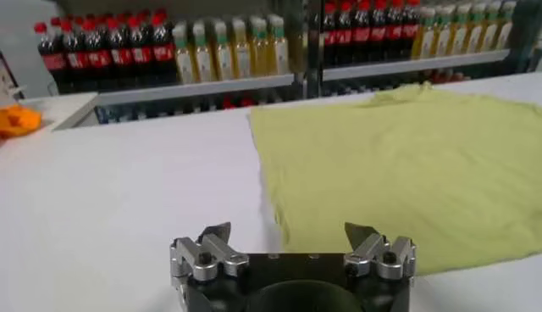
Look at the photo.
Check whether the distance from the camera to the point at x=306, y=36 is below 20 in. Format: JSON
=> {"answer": false}
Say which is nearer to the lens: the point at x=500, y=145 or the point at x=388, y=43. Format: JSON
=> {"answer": "point at x=500, y=145"}
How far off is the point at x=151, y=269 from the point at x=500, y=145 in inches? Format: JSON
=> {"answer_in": 19.7}
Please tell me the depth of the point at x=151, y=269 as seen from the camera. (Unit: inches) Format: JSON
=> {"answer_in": 10.1}
